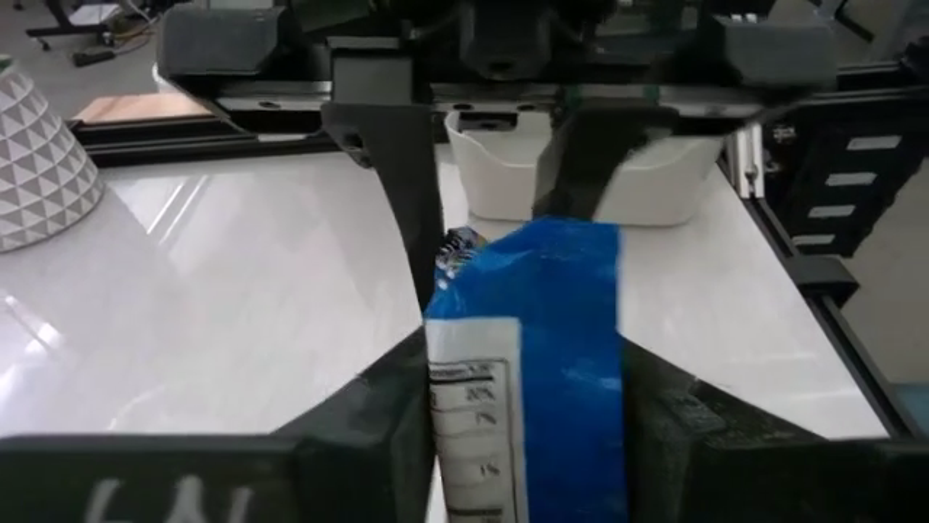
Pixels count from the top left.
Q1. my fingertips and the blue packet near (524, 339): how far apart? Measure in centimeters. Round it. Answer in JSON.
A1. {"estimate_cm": 3}

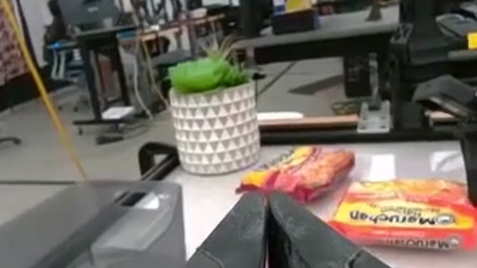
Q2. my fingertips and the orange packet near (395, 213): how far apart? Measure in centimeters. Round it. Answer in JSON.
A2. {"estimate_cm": 37}

